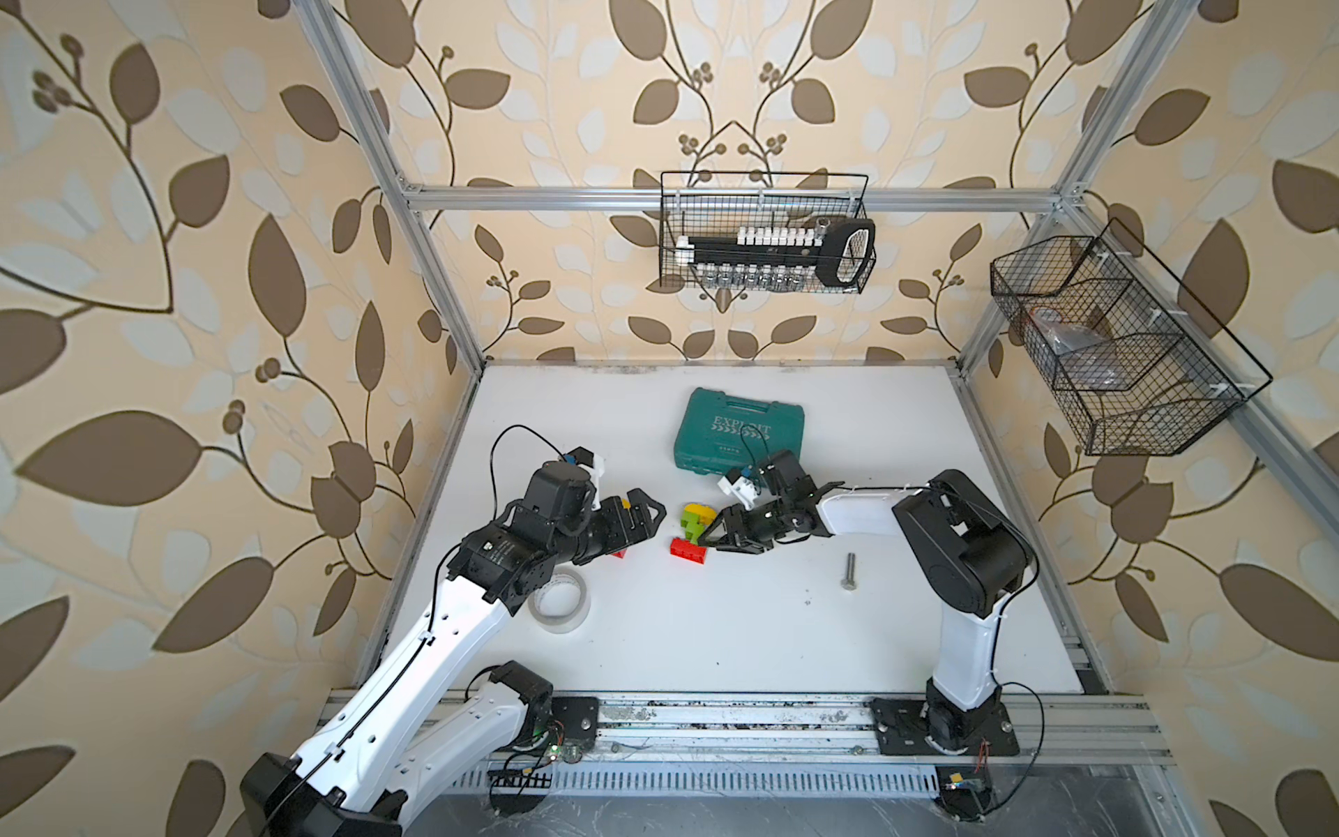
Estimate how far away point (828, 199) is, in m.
0.92
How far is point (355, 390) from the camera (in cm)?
85.6
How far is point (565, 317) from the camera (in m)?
1.16
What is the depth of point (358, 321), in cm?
84.5
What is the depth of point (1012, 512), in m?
1.01
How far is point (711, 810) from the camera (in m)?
0.69
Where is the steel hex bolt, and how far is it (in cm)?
(849, 582), 88.1 cm
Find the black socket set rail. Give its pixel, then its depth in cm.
(840, 251), 85.0 cm
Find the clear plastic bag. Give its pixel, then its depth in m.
(1087, 356), 0.710 m
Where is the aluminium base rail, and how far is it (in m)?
(636, 729), 0.766 m
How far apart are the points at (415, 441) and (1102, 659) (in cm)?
129.4
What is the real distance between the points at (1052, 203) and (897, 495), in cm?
71.0
